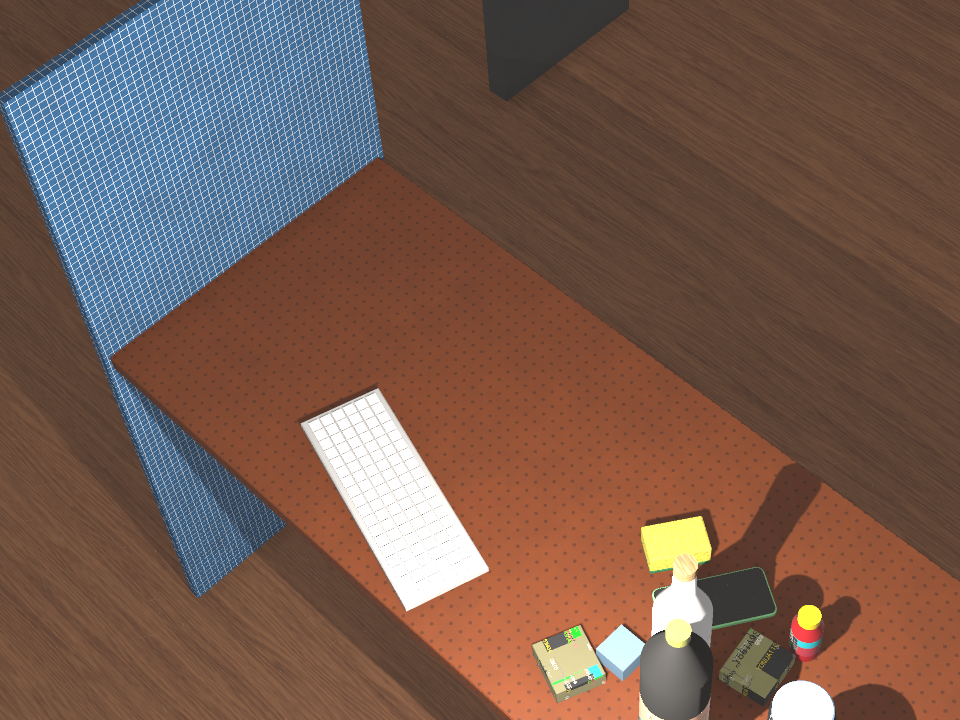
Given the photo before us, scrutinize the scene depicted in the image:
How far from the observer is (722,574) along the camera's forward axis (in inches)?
96.44

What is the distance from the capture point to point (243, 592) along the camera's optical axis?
11.035 feet

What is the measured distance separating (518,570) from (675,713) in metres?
0.406

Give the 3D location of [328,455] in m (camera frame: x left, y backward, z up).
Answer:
(0.223, -2.598, -0.140)

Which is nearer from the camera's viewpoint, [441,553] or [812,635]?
[812,635]

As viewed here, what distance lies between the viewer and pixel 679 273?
3.759 m

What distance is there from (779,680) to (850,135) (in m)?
1.920

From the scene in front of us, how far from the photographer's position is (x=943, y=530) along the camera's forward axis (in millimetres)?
3347

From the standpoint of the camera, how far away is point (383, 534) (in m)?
2.512

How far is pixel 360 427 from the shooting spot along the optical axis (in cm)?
262.4

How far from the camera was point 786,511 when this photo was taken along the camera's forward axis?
2.512 meters

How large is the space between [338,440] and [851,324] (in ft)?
4.715

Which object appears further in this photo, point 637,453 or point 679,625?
point 637,453

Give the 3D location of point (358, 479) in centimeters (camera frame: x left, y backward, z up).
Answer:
(17.7, -257.0, -17.4)

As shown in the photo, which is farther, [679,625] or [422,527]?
[422,527]

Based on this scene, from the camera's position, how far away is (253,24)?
2.562 metres

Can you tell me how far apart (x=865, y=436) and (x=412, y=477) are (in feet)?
4.116

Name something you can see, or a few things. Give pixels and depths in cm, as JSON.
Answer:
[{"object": "bottle", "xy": [806, 634], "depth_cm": 231.7}]
